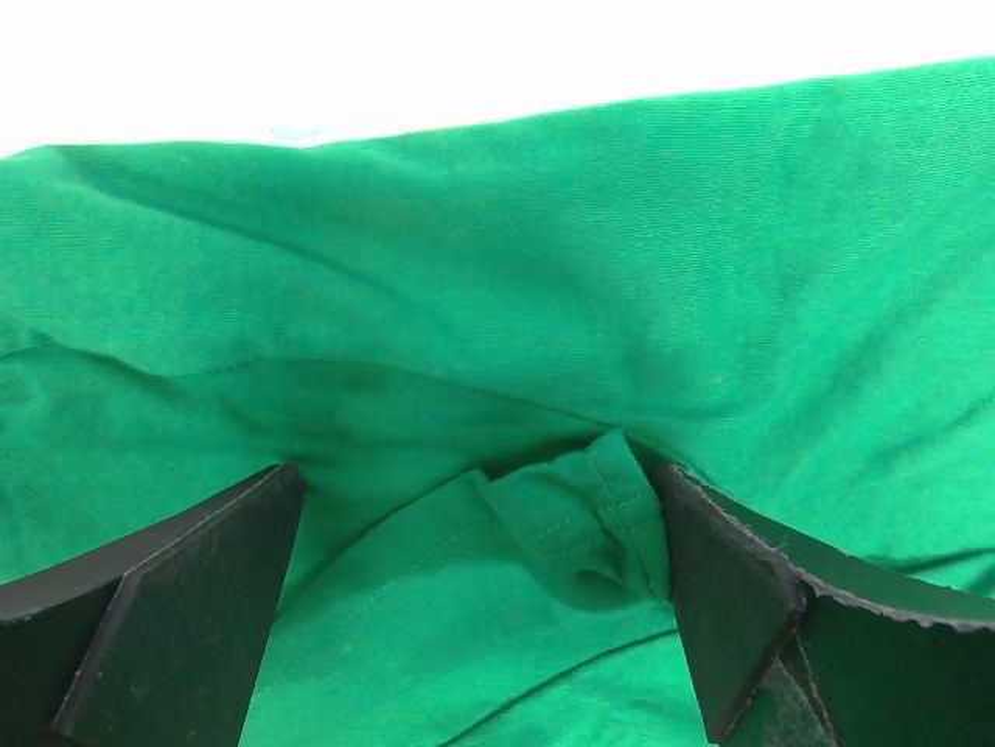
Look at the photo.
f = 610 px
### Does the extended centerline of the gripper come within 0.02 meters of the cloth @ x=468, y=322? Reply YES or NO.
NO

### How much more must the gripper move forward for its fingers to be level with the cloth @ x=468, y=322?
19 millimeters ahead.

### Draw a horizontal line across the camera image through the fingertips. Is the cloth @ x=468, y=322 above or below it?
In the camera image, the cloth @ x=468, y=322 is above the fingertips.

